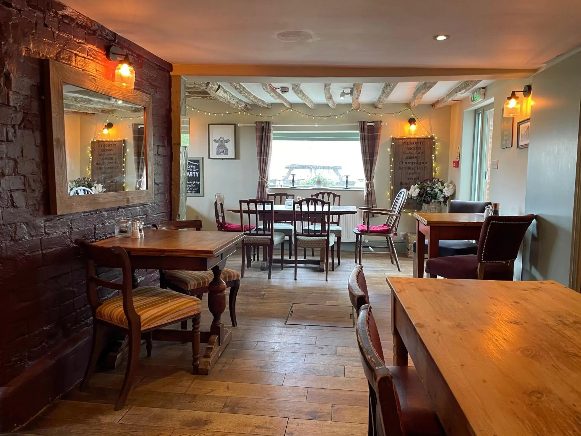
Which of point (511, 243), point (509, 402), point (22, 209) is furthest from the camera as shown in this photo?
point (511, 243)

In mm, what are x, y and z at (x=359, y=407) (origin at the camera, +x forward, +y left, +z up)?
(2016, -354, -971)

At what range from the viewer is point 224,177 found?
6.32m

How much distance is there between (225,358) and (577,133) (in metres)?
2.83

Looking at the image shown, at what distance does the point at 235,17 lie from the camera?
2332mm

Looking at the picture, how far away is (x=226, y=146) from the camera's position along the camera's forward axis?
6254 mm

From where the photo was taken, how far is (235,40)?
109 inches

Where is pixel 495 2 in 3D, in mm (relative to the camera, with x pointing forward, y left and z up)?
(2088, -1085, 1139)

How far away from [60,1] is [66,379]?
2.04 metres

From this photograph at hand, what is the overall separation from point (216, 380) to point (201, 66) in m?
2.56

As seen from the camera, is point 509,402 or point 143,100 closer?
point 509,402

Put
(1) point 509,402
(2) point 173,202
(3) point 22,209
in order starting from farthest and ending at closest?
1. (2) point 173,202
2. (3) point 22,209
3. (1) point 509,402

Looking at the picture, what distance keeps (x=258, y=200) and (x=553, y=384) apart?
3.59 meters

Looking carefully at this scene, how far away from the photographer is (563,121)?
9.46ft

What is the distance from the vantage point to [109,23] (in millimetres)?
2436

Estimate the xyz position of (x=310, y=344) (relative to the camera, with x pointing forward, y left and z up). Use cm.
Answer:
(277, -14, -89)

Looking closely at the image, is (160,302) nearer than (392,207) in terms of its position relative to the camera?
Yes

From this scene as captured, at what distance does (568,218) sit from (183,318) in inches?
107

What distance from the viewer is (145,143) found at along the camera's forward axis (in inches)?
121

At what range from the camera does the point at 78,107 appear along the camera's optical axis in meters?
2.31

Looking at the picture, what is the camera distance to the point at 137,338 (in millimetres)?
2029

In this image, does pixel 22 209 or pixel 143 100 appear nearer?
pixel 22 209

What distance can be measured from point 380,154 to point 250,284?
3094mm
